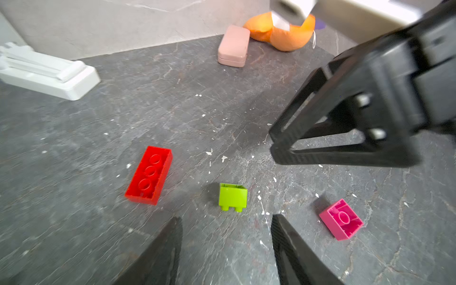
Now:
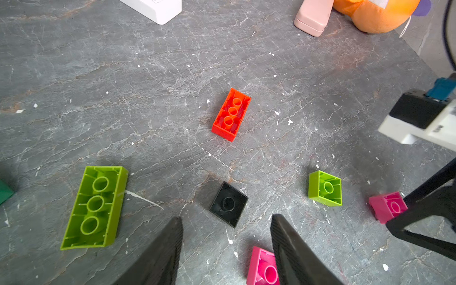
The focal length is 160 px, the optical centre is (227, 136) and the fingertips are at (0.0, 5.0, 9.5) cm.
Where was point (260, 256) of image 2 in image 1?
out of view
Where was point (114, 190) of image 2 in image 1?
out of view
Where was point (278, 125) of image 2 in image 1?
[211, 166]
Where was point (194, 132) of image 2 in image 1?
[110, 208]
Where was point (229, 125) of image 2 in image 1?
[146, 188]
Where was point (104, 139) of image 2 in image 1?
out of view
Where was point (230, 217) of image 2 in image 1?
out of view
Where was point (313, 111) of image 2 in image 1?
[247, 139]
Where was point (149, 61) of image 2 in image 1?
[59, 142]
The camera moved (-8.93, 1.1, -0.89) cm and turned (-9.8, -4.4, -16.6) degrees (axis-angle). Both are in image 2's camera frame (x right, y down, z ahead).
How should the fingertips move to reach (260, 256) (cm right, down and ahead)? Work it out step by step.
Same point in image 1: out of view, so can't triangulate
Estimated depth ≈ 15.6 cm
Right of the camera ≈ 3.2 cm
Down from the camera ≈ 11.0 cm
From the fingertips = (right, down, depth) - fingertips = (3.2, 11.0, 15.6) - (0.0, 5.0, 9.5) = (3.2, 6.0, 6.1) cm
Would the fingertips close on that exact spot? no
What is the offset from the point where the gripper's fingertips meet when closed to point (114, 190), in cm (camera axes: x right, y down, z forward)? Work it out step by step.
Same point in image 1: out of view, so can't triangulate
Estimated depth ≈ 16.0 cm
Right of the camera ≈ -11.3 cm
Down from the camera ≈ 5.1 cm
From the fingertips = (right, down, depth) - fingertips = (-11.3, 5.1, 16.0) - (0.0, 5.0, 9.5) = (-11.3, 0.1, 6.5) cm
Would the fingertips close on that exact spot? no
